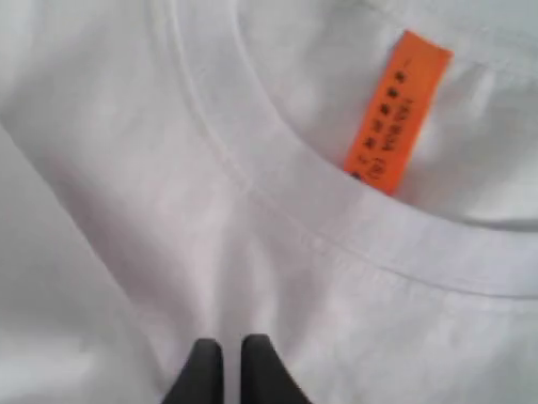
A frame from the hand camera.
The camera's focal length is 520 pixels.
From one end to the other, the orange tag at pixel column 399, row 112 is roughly 4 cm.
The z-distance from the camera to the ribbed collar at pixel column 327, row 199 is 15 cm.
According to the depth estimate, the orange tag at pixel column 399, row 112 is 15 cm from the camera.
